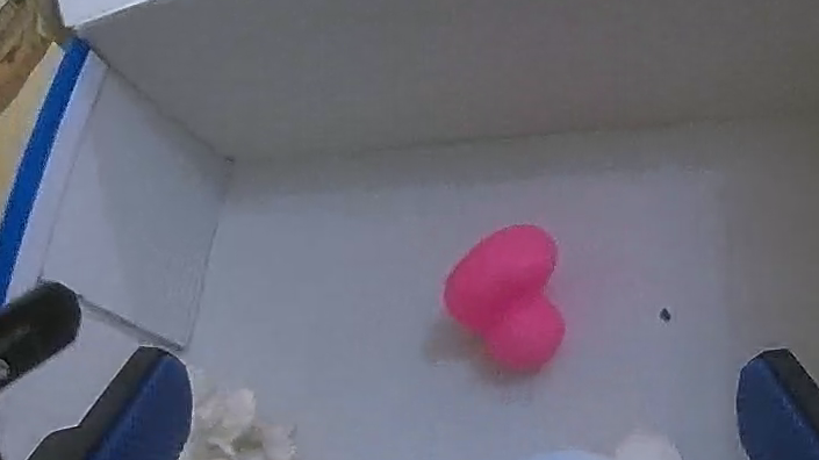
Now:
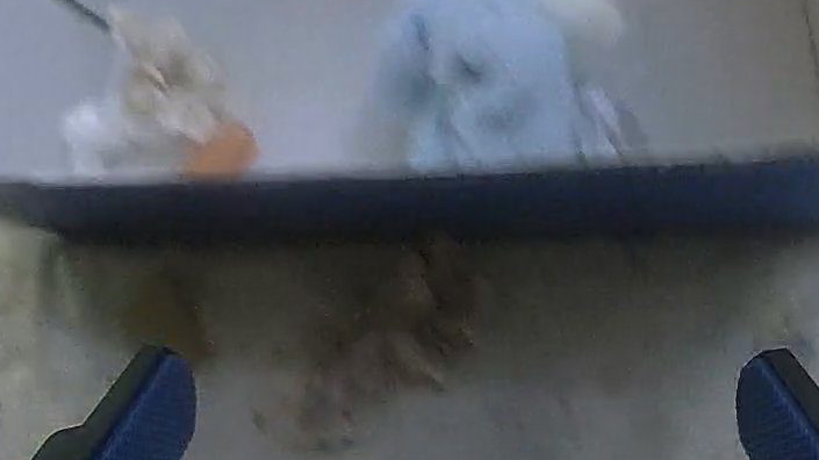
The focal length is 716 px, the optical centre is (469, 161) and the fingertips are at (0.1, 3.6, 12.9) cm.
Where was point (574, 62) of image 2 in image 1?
out of view
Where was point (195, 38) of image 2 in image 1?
[269, 416]
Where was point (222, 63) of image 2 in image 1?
[298, 440]
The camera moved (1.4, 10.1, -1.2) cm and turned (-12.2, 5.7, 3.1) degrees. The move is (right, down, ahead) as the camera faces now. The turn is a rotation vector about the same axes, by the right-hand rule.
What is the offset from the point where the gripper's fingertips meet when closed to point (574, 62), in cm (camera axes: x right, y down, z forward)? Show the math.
Match in image 1: out of view, so can't triangulate
Depth ≈ 19.6 cm
Right of the camera = (x - centre x) * depth / focal length = (574 - 469) * 19.6 / 716 = 2.9 cm
Down from the camera = (y - centre y) * depth / focal length = (62 - 161) * 19.6 / 716 = -2.7 cm
Offset = (right, down, depth) - fingertips = (2.9, -2.7, 19.6) - (0.1, 3.6, 12.9) = (2.8, -6.3, 6.7) cm
Between the fingers? no
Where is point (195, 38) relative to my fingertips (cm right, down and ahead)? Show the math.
Match in image 1: (269, 416)
Lens distortion: too large to triangulate
Depth ≈ 31.5 cm
Right of the camera ≈ -12.8 cm
Down from the camera ≈ -5.7 cm
Offset = (right, down, depth) - fingertips = (-12.8, -5.7, 31.5) - (0.1, 3.6, 12.9) = (-12.9, -9.3, 18.6) cm
Between the fingers? no
